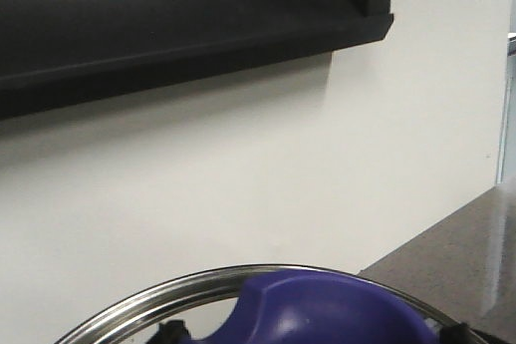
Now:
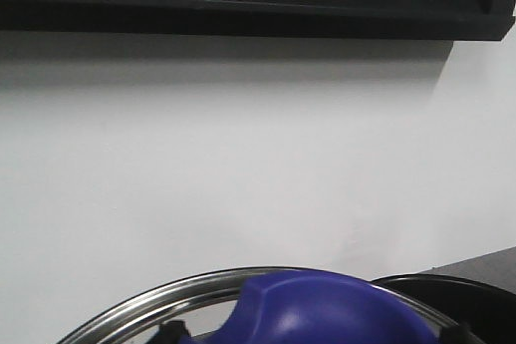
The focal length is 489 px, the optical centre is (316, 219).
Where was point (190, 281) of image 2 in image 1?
moved
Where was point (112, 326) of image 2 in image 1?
moved
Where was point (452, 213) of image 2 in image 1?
[368, 214]
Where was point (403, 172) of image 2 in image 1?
[312, 190]
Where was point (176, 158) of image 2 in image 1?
[46, 251]
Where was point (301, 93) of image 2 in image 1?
[182, 138]
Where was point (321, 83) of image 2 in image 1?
[202, 121]
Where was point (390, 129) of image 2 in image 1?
[289, 149]
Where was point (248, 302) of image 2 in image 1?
moved
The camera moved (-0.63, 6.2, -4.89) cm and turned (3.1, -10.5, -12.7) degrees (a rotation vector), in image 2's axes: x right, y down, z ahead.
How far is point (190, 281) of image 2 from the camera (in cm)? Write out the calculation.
In image 1: it moved, so can't triangulate
Depth by eye ≈ 19.2 cm
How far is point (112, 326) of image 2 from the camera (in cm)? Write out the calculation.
In image 1: it moved, so can't triangulate
Depth by eye ≈ 17.2 cm
